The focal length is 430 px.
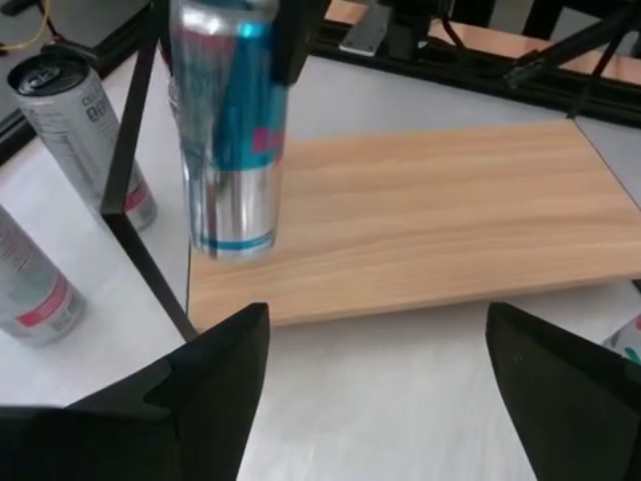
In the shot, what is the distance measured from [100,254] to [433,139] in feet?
1.13

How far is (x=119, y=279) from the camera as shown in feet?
1.29

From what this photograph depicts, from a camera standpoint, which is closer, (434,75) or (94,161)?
(94,161)

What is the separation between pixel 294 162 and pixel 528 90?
13.67 inches

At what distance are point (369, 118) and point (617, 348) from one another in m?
0.39

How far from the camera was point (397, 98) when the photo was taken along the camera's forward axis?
560 mm

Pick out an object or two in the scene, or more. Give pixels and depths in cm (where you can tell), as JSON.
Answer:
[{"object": "thin black wire rail", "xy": [124, 163]}, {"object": "slim blue-and-silver can", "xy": [229, 127], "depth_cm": 19.5}]

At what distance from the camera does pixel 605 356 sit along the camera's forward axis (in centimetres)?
7.3

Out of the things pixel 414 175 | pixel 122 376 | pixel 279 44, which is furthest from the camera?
pixel 414 175

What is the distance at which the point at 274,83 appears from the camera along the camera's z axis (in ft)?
0.62

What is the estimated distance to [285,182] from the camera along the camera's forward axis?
39.7cm

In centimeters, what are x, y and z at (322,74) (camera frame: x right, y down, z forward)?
(0.3, -22.6, 58.9)

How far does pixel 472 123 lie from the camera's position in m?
0.53

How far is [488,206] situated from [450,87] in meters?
0.26

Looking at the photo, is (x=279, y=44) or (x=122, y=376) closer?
(x=279, y=44)

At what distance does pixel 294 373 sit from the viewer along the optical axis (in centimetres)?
34.4

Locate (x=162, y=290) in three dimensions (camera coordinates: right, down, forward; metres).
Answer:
(-0.094, 0.030, 0.260)

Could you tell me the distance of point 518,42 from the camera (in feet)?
2.14
